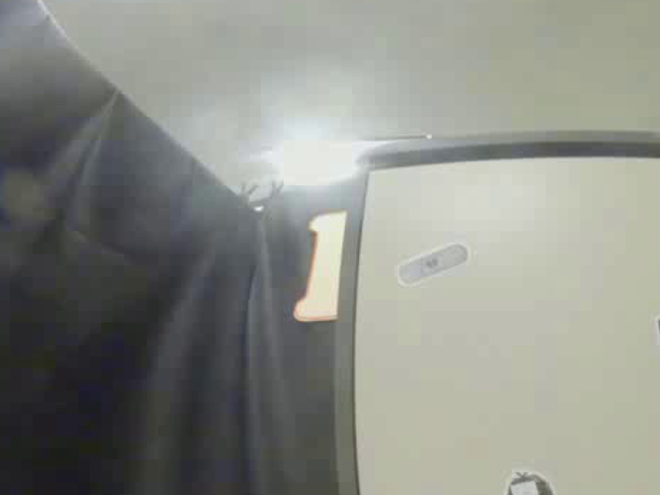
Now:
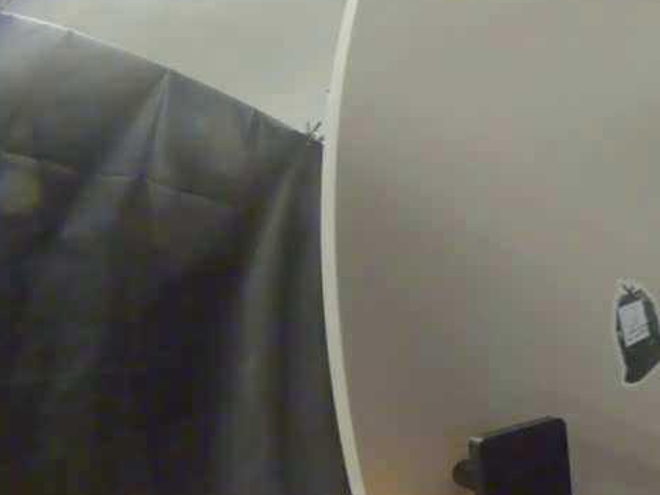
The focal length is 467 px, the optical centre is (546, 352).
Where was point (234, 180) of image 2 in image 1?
[156, 239]
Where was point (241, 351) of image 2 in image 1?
[154, 430]
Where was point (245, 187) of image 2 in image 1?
[167, 248]
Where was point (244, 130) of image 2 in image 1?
[175, 182]
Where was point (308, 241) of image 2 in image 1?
[228, 317]
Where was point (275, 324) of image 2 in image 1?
[189, 404]
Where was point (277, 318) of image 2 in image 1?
[190, 398]
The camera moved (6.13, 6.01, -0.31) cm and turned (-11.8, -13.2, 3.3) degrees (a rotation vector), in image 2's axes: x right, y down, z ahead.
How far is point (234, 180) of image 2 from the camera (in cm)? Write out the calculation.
In image 1: (156, 239)
Lens distortion: too large to triangulate
Depth by eye ≈ 80.6 cm
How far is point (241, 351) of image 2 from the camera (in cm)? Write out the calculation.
In image 1: (154, 430)
Lens distortion: too large to triangulate
Depth by eye ≈ 83.1 cm
